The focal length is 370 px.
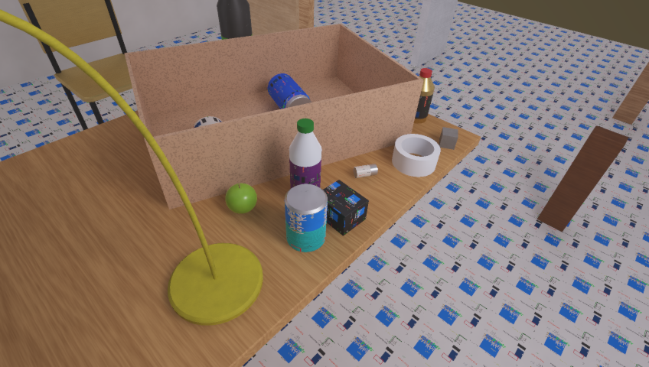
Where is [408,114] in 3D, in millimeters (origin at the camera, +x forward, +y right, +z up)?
(889, 204, 168)

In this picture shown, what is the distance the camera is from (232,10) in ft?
3.173

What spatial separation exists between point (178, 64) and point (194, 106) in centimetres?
12.3

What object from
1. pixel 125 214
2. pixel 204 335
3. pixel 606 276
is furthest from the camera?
pixel 606 276

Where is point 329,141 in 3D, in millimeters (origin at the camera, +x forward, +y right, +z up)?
(827, 11, 94)

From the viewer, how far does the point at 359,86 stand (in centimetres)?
109.2

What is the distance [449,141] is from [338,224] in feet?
1.332

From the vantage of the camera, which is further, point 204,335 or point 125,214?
point 125,214

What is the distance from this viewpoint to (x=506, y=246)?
1819mm

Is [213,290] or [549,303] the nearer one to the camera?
[213,290]

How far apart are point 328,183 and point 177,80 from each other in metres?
0.516

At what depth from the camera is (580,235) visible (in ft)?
6.211

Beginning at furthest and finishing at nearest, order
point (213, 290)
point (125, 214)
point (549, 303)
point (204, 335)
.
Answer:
1. point (549, 303)
2. point (125, 214)
3. point (213, 290)
4. point (204, 335)

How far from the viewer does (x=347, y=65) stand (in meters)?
1.119

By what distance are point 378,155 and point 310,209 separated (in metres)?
0.353

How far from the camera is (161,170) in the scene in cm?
67.9

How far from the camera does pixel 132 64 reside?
2.977ft

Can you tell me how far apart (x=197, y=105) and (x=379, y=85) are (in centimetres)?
51.6

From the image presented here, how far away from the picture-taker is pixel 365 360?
1384mm

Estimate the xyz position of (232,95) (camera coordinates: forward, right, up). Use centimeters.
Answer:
(107.8, -27.2, 26.1)

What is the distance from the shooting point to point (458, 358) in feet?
4.602

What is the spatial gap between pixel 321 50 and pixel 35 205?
825mm

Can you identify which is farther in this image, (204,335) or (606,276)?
(606,276)
